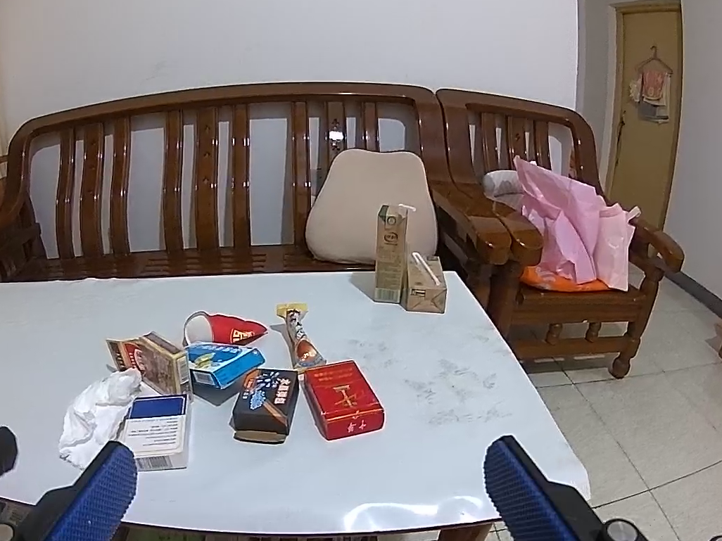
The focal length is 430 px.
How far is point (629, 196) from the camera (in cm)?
253.8
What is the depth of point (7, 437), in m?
0.140
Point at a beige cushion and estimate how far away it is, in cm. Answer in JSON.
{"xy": [362, 181], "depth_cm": 133.1}
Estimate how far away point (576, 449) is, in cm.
100.4
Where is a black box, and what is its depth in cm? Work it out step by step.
Position in the image: (268, 397)
Opposite edges: (236, 400), (295, 409)
Apparent size = sqrt((295 - 236)**2 + (409 - 400)**2) = 60 px
True size ~ 5.6 cm
Depth = focal length * true size / apparent size = 430 * 5.6 / 60 = 40.1 cm
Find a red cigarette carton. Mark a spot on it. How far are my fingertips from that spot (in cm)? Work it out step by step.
Where the fingertips would meet: at (318, 442), depth ~ 12.9 cm
Red cigarette carton: at (346, 406), depth ~ 39.2 cm
Forward = object depth - fingertip depth = 39.2 - 12.9 = 26.3 cm
Right of the fingertips ~ 2.8 cm
Down from the fingertips ~ 4.0 cm
Distance = sqrt(forward**2 + right**2 + down**2) = sqrt(26.3**2 + 2.8**2 + 4.0**2) = 26.7 cm
